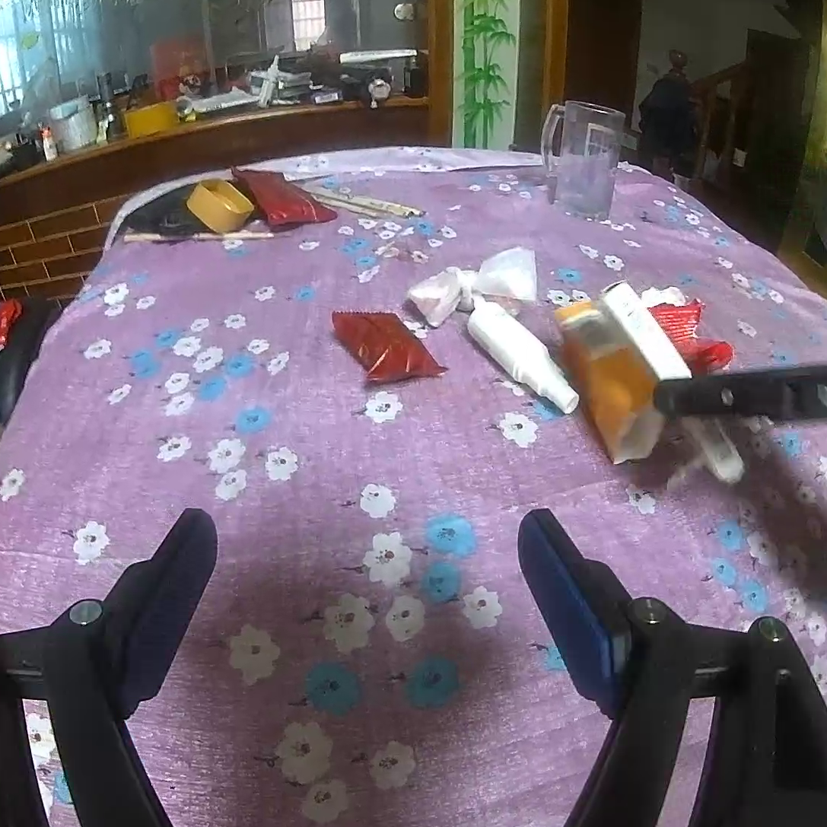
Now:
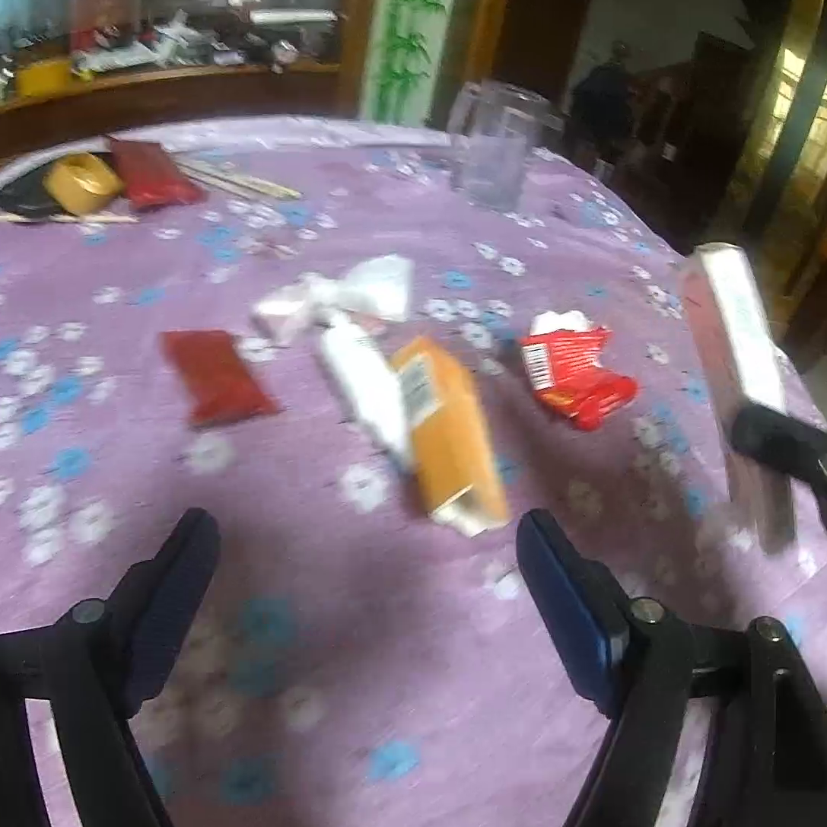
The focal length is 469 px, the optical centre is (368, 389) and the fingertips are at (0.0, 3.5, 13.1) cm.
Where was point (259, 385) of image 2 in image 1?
[423, 353]
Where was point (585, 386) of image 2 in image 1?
[688, 350]
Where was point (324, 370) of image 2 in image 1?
[472, 343]
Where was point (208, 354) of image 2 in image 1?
[376, 328]
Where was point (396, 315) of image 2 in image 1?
[527, 297]
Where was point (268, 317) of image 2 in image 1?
[422, 301]
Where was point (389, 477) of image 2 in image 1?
[541, 420]
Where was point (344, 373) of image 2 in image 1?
[494, 342]
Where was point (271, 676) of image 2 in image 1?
[454, 582]
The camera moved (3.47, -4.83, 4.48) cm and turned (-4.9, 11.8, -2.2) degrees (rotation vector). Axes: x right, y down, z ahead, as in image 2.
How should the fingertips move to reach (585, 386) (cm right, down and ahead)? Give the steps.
Match in image 1: (688, 350)
Lens distortion: too large to triangulate
Depth ~ 30.0 cm
Right of the camera ~ 15.0 cm
Down from the camera ~ -0.3 cm
From the fingertips = (right, down, depth) - fingertips = (15.0, -0.3, 30.0) - (0.0, 3.5, 13.1) = (15.0, -3.8, 16.9) cm
Between the fingers? no
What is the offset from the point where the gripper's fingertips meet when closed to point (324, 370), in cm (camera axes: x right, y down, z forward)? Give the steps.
Match in image 1: (472, 343)
Lens distortion: small
Corrected for the turn = (472, 343) rotated by (4.9, -11.8, 2.2) degrees = (377, 306)
Disparity in y = 306 - 370 = -64 px
Pixels from centre = 306 - 389 = -83 px
Depth = (focal length * move down - pixels from centre * move ahead) / disparity = (469 * (-4.83) - (-83) * 4.48) / (-64) = (-2265.27 - (-371.84)) / (-64) = -1893.43 / (-64) = 29.6 cm
Right of the camera = (x - centre x) * depth / focal length = (324 - 368) * 29.6 / 469 = -2.8 cm
Down from the camera = (y - centre y) * depth / focal length = (370 - 389) * 29.6 / 469 = -1.2 cm
From the fingertips = (right, down, depth) - fingertips = (-2.8, -1.2, 29.6) - (0.0, 3.5, 13.1) = (-2.8, -4.7, 16.5) cm
Between the fingers? no
